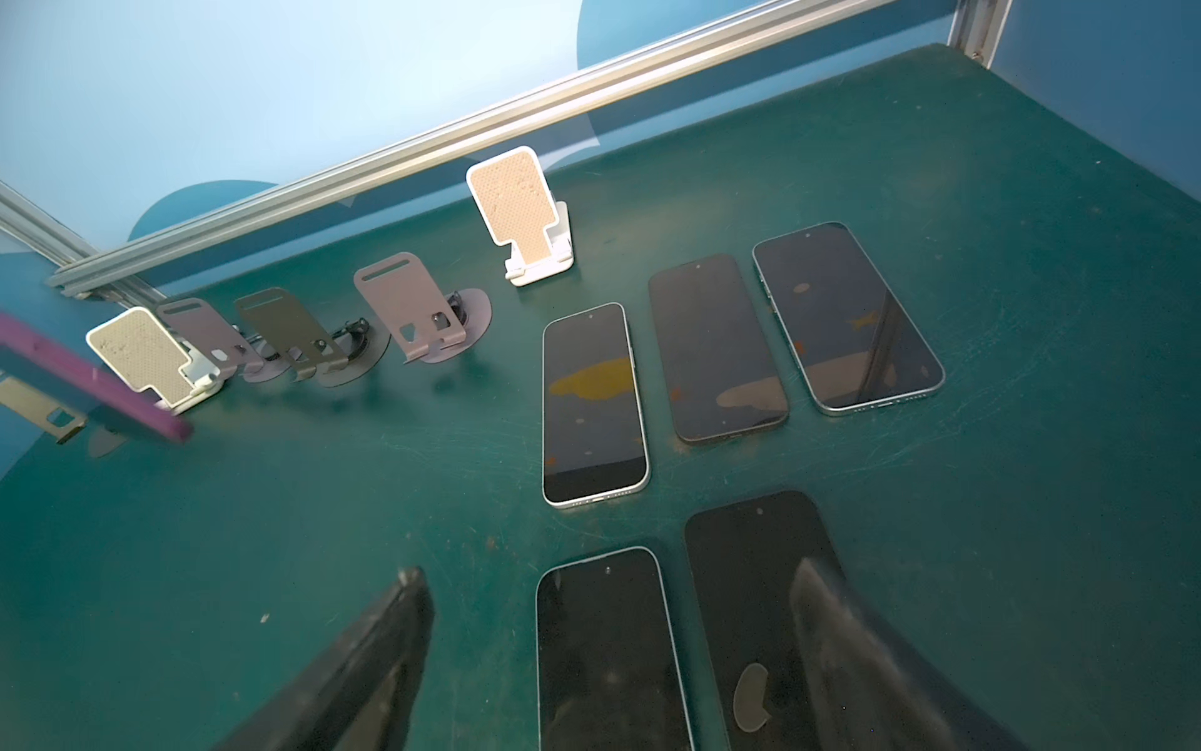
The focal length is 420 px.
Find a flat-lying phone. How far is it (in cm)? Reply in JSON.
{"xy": [594, 436], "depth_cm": 28.7}
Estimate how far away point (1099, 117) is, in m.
0.333
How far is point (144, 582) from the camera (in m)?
0.334
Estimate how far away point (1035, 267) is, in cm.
26.7
